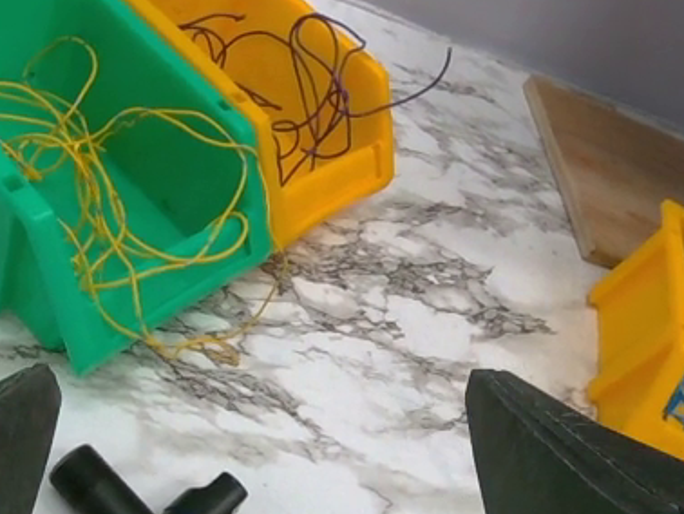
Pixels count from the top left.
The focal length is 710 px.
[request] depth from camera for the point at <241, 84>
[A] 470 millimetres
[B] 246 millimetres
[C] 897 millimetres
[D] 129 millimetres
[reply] A
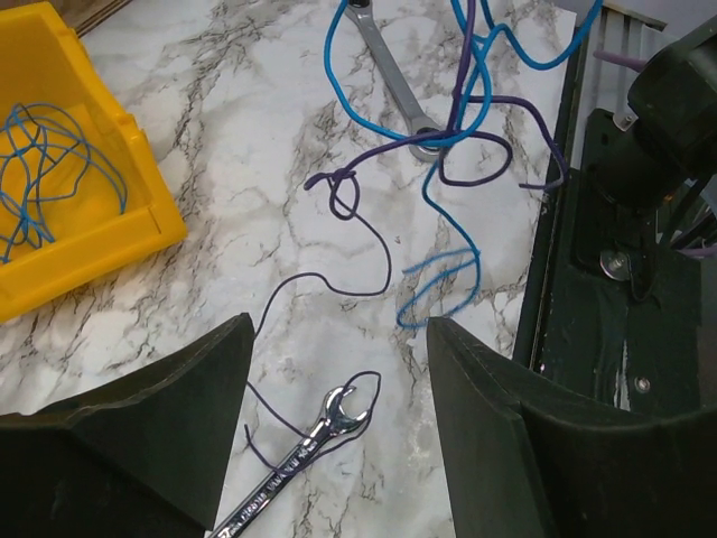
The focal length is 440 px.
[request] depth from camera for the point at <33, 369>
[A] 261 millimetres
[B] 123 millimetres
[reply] A
